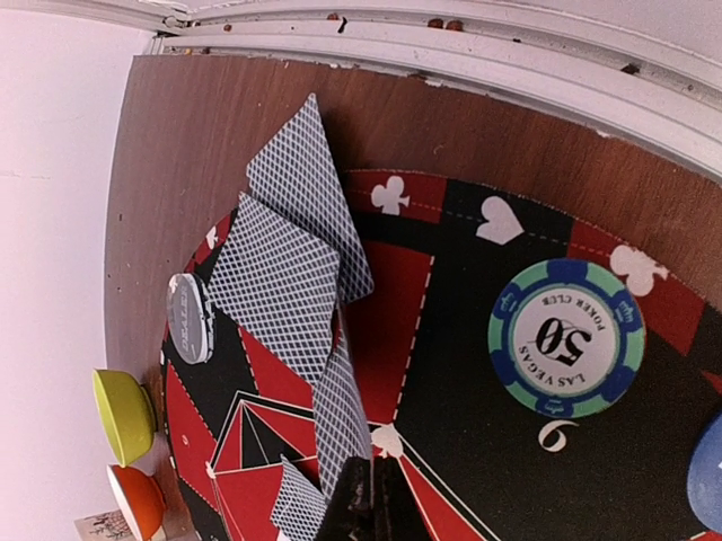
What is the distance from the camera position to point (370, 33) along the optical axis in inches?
7.47

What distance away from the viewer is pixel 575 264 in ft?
0.26

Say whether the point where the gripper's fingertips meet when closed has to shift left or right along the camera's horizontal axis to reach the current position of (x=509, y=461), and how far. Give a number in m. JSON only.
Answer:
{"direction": "right", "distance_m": 0.045}

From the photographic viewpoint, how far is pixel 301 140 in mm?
151

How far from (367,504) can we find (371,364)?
73 mm

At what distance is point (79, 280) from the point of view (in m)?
0.43

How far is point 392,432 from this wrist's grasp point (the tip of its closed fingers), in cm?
4.8

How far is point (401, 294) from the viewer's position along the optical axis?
13.1 centimetres

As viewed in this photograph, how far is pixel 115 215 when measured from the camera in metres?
0.39

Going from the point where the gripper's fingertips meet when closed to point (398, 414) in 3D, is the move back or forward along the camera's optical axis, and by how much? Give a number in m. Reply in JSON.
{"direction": "forward", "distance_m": 0.044}

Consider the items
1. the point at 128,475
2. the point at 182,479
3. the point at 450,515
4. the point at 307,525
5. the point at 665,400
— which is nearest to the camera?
the point at 665,400

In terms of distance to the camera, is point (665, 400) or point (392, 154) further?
point (392, 154)

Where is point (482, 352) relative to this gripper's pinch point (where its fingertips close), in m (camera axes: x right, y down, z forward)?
(0.034, -0.028, 0.021)

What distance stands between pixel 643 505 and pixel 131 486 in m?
0.51

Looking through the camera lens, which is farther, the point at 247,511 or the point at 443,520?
the point at 247,511

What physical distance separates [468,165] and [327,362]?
87mm

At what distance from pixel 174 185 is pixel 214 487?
0.24 meters

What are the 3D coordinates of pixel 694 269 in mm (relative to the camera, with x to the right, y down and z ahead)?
(84, 1, 74)

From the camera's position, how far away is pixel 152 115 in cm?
29.3

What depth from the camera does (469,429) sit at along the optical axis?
4.60 inches

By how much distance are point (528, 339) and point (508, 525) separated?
0.251 ft

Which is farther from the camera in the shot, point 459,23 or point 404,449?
point 459,23

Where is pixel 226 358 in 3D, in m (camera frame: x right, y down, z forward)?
(-0.084, 0.055, 0.215)

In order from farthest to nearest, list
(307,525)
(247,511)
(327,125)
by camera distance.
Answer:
1. (247,511)
2. (307,525)
3. (327,125)

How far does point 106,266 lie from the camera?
0.44 metres

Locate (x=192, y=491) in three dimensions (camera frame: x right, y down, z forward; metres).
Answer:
(-0.168, 0.218, 0.301)

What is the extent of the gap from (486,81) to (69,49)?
457mm
